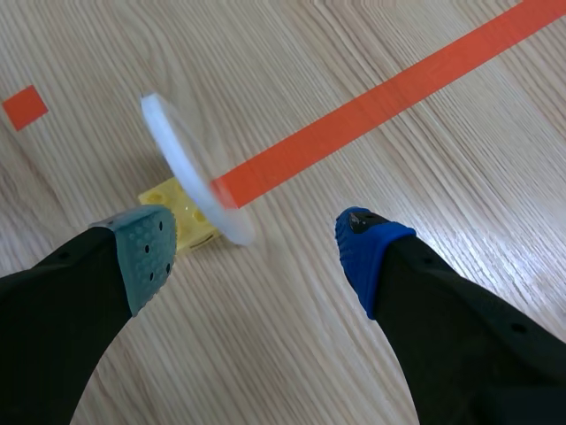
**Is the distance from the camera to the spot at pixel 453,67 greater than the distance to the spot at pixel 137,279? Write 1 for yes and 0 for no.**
1

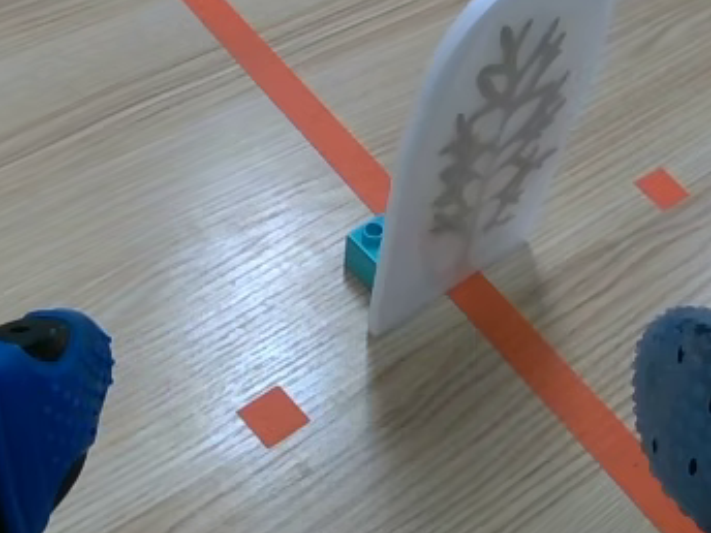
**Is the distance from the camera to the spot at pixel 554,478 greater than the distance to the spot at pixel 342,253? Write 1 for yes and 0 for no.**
0

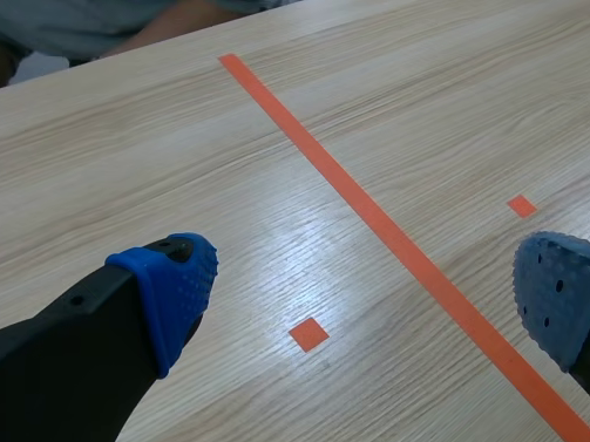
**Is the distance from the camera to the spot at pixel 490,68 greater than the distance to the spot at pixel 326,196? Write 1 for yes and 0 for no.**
1

